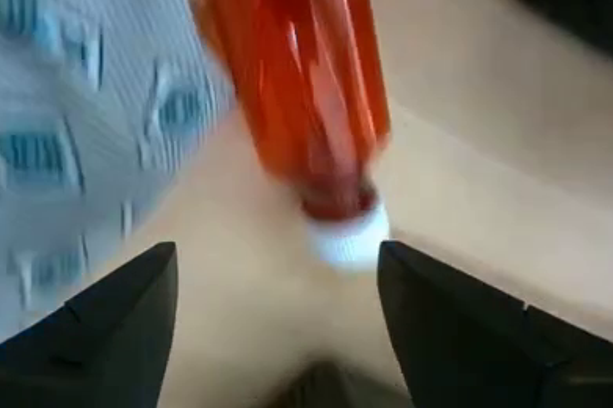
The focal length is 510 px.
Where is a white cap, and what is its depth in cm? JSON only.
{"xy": [348, 239], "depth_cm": 16.7}
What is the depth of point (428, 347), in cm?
8.5
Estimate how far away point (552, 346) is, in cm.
6.3
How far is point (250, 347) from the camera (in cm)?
22.7
